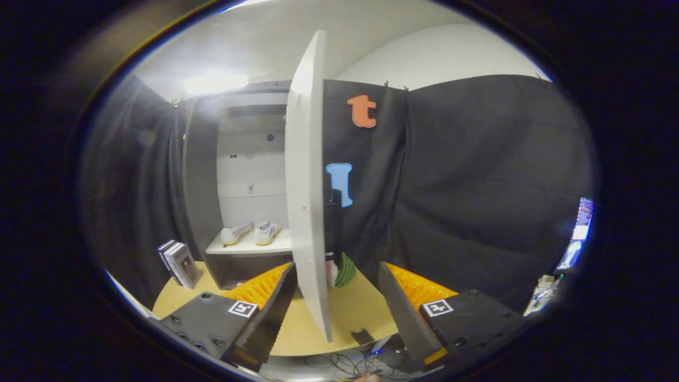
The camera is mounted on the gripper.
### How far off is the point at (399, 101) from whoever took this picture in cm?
82.6 centimeters

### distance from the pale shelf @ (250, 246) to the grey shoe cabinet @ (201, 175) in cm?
35.5 centimeters

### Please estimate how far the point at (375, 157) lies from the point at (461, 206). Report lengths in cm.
51.7 centimeters

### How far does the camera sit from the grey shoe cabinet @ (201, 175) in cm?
48.3 centimeters

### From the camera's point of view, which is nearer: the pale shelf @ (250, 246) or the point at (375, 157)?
the pale shelf @ (250, 246)

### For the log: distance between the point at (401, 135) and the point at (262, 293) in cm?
98.2 centimeters

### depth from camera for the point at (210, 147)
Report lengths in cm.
54.3 centimeters

